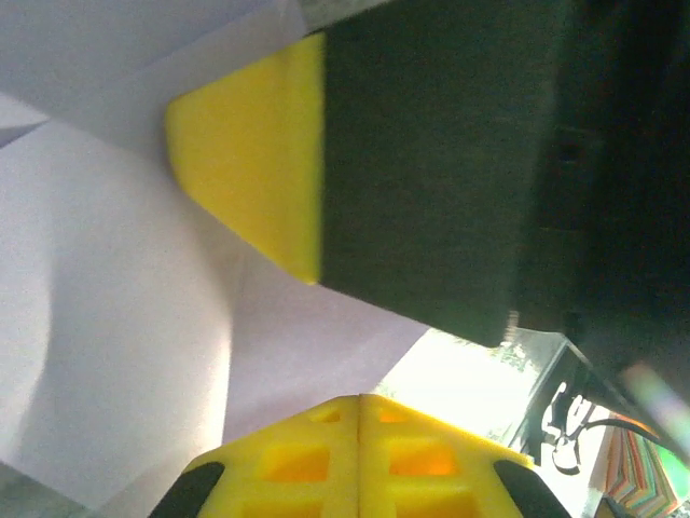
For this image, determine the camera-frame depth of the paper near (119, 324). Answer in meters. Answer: Approximately 0.083 meters.
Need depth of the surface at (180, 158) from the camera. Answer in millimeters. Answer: Approximately 77 millimeters.
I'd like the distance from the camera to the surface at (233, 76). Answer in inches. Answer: Approximately 2.4 inches.
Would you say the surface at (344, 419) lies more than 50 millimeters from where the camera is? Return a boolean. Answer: True
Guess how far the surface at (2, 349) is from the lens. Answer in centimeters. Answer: Approximately 7.0 centimeters.
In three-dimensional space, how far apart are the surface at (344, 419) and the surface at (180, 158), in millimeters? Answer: Approximately 56 millimeters.
